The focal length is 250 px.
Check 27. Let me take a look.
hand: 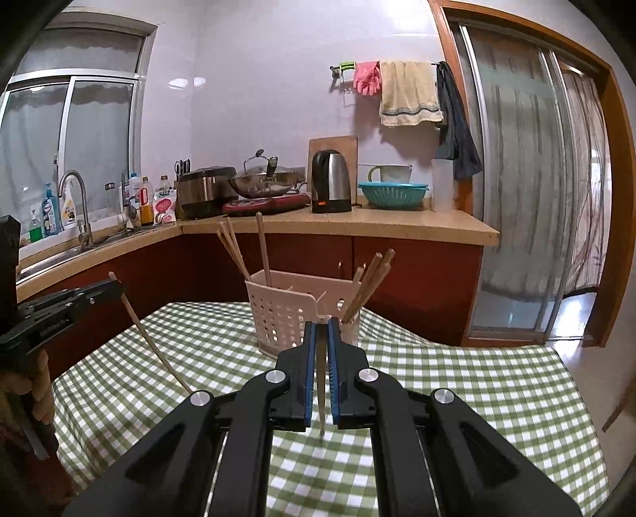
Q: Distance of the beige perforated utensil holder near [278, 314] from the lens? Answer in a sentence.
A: The camera depth at the beige perforated utensil holder near [278, 314] is 37.2 cm.
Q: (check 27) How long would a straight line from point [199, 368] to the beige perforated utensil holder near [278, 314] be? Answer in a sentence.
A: Point [199, 368] and the beige perforated utensil holder near [278, 314] are 19.0 cm apart.
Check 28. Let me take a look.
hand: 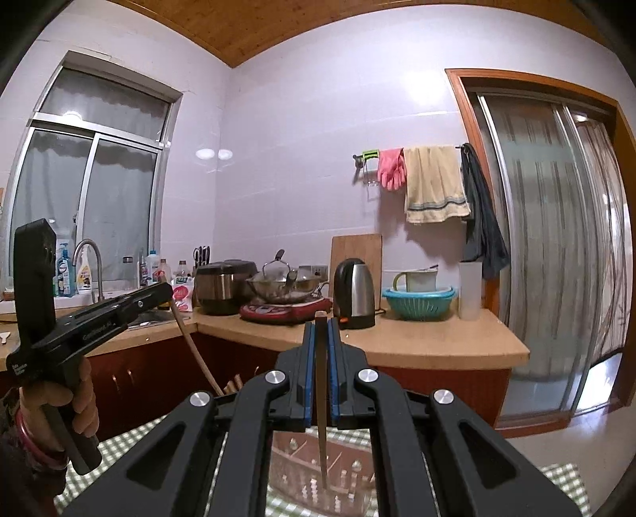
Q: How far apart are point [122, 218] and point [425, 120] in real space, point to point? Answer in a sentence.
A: The segment joining point [122, 218] and point [425, 120] has a length of 186.4 cm.
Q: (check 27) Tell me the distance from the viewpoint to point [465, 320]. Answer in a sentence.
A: The camera depth at point [465, 320] is 62.6 cm.
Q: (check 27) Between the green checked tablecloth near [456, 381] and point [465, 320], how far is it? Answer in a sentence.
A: The real-world distance between point [465, 320] and the green checked tablecloth near [456, 381] is approximately 37.5 cm.
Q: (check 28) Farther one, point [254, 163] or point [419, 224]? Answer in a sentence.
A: Between point [254, 163] and point [419, 224], the one lying at greater depth is point [254, 163].
